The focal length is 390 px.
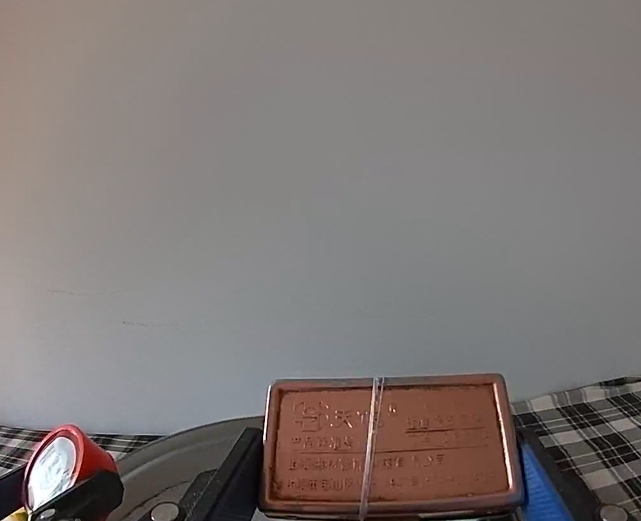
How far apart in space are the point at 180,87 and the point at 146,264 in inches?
7.34

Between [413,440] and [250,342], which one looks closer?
[413,440]

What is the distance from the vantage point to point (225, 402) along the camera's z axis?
39.6cm

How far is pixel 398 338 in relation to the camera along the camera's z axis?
0.372 metres

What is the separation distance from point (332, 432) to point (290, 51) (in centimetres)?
35.6

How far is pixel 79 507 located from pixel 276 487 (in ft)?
0.306

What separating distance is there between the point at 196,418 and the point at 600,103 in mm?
566

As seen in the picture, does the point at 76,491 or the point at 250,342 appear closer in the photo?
the point at 76,491

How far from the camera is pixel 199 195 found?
1.231 feet

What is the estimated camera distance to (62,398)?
1.385 feet

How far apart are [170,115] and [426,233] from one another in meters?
0.286

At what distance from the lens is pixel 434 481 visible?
0.085 m

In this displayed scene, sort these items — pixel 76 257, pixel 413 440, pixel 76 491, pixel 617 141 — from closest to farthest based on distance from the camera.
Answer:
pixel 413 440 < pixel 76 491 < pixel 617 141 < pixel 76 257

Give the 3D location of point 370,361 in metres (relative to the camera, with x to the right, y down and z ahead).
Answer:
(0.049, 0.099, 0.377)

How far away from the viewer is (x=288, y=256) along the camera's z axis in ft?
1.224

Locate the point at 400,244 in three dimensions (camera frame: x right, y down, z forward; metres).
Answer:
(0.074, -0.016, 0.362)

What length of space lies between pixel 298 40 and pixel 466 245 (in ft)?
0.858

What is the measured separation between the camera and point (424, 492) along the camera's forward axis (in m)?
0.083

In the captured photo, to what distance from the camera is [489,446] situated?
8.9 cm

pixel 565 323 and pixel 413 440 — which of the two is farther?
pixel 565 323

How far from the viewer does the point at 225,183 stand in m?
0.371

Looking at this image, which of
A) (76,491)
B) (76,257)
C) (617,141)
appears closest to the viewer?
(76,491)

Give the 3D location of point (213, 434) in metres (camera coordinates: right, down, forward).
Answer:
(-0.092, 0.136, 0.288)
